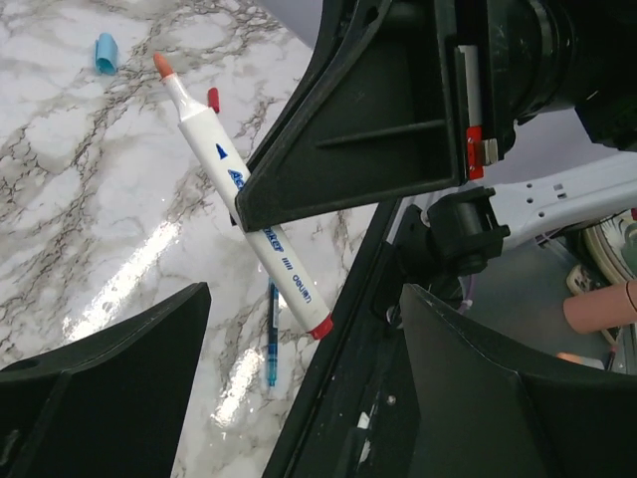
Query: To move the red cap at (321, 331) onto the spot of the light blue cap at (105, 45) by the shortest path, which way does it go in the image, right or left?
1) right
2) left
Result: 2)
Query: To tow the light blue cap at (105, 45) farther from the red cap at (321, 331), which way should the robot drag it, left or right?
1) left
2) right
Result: 1)
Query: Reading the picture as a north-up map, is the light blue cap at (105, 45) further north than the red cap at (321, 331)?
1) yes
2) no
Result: 1)
